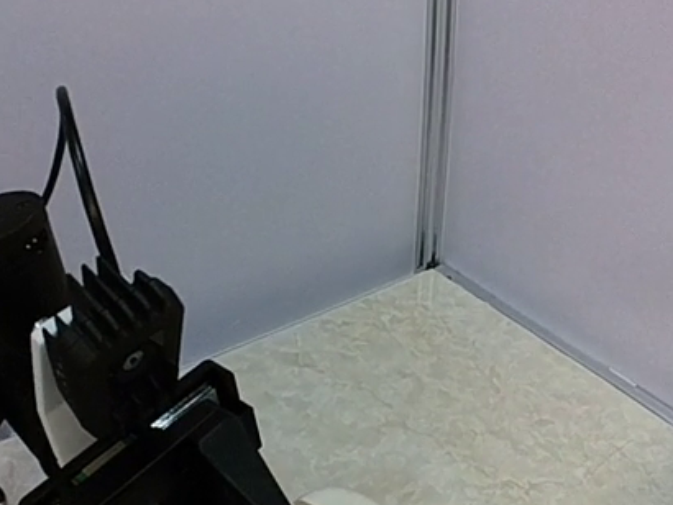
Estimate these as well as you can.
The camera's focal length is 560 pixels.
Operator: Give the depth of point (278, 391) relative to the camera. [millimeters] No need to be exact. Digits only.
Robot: 657
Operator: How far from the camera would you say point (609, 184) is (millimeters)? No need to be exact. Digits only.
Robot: 616
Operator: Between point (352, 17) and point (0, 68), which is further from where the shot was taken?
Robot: point (352, 17)
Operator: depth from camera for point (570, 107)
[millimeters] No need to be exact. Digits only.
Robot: 631
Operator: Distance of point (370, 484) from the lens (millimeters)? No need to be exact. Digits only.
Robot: 534
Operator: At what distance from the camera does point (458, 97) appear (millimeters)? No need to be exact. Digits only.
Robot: 787
